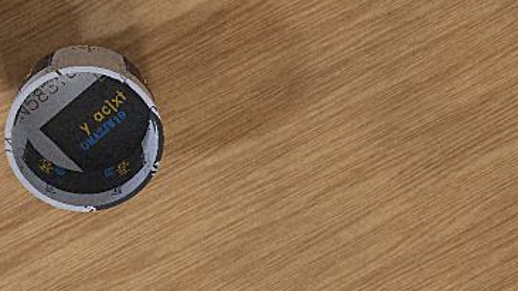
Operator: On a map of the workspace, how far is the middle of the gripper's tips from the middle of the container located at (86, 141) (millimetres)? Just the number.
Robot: 20
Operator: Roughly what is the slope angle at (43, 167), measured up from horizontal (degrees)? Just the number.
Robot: 88
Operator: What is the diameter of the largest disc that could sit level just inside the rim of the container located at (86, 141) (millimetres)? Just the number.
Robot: 74
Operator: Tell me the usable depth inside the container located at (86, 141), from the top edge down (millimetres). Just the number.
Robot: 47
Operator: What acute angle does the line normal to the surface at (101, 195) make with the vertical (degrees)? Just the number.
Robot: 89
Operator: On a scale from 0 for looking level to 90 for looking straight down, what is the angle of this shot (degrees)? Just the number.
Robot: 66
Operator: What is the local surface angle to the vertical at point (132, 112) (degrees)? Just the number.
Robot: 90
